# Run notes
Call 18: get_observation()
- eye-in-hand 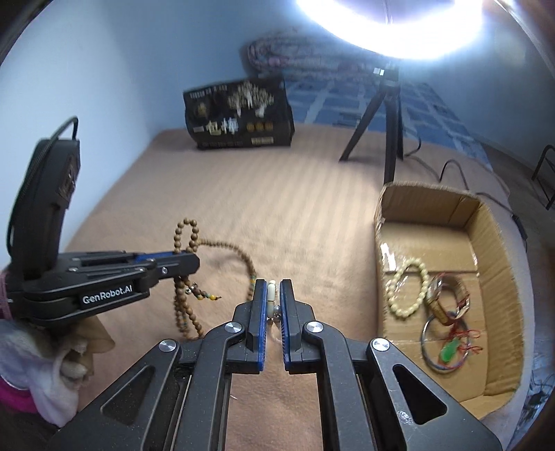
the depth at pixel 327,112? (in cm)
about 54.6 cm
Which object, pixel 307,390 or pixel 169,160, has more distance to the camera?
pixel 169,160
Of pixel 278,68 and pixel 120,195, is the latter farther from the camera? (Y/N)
N
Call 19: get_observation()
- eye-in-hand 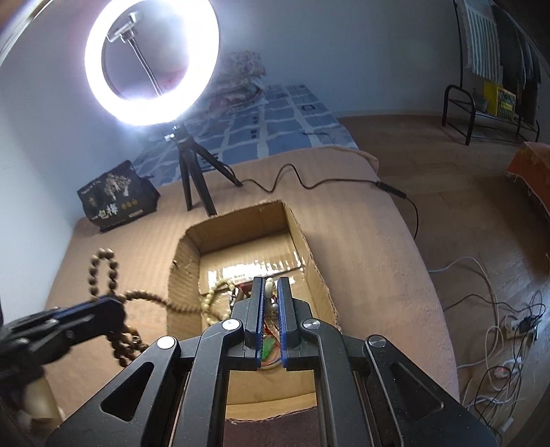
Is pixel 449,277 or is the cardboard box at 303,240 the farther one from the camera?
pixel 449,277
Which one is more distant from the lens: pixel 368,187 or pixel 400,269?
pixel 368,187
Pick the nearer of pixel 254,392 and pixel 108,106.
pixel 254,392
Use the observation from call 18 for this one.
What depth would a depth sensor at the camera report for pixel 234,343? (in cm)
about 7.4 cm
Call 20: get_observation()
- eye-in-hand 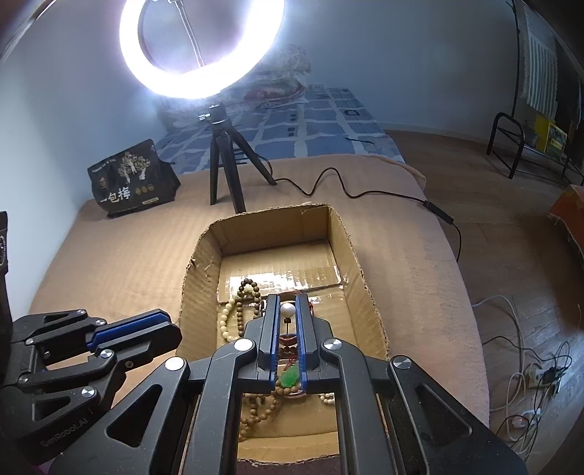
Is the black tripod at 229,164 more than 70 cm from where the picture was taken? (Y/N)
N
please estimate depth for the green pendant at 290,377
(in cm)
about 18.6 cm
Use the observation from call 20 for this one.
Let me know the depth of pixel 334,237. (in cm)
about 27.7 cm
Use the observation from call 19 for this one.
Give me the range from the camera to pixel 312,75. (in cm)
about 120.5 cm
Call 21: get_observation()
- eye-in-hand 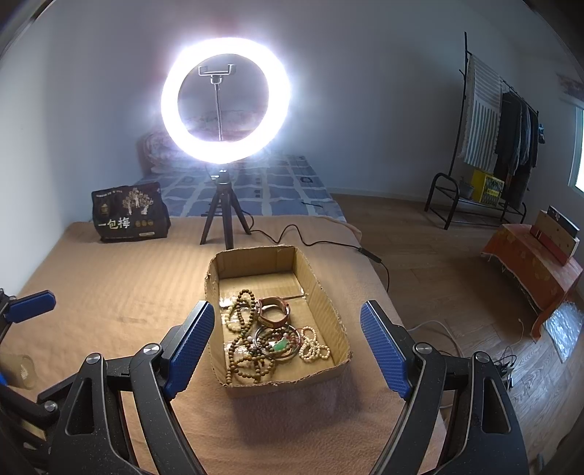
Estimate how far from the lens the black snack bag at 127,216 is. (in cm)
about 49.8 cm
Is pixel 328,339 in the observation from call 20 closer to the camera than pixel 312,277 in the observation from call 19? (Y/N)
Y
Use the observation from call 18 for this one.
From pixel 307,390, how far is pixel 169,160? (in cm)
about 54.3 cm
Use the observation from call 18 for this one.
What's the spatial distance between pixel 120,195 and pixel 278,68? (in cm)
about 91.5 cm
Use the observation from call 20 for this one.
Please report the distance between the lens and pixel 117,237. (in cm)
about 40.7 cm
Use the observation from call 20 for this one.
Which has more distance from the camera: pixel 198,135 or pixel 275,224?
pixel 198,135
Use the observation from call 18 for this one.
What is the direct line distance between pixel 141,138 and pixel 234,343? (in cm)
about 69.4 cm
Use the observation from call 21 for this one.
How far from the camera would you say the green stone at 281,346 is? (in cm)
about 31.0 cm
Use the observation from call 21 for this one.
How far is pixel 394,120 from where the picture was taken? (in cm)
about 149.0 cm
